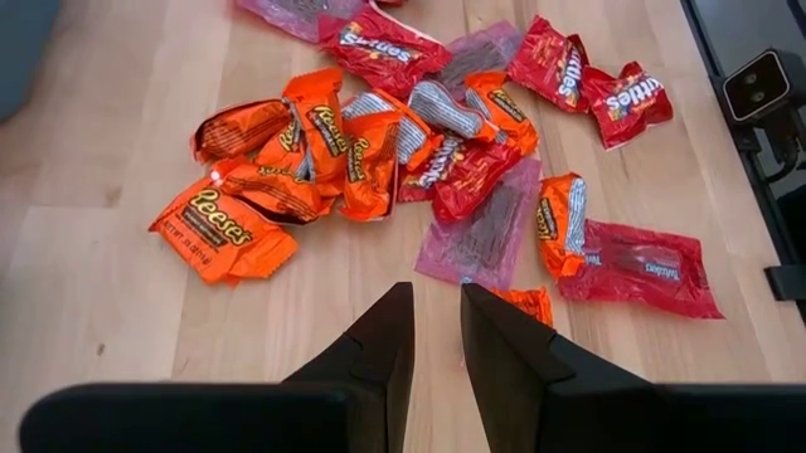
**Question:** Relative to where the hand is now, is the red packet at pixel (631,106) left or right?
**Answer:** right

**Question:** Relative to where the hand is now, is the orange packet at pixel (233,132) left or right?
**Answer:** left

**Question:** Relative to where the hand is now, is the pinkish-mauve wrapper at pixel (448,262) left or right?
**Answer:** right

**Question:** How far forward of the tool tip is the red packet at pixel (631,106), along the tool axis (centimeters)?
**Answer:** The red packet at pixel (631,106): 23.8 centimeters.

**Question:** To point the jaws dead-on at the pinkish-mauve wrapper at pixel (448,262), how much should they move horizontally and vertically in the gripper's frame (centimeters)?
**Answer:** You'd move 1.7 centimeters right and 5.4 centimeters down.

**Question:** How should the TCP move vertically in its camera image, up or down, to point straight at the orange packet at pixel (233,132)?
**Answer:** In the picture, up.

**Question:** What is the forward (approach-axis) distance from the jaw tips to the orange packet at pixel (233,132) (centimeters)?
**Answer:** Around 16.3 centimeters to go.

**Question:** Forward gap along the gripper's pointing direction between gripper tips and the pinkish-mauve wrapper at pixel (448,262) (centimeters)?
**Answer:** 14.4 centimeters forward.

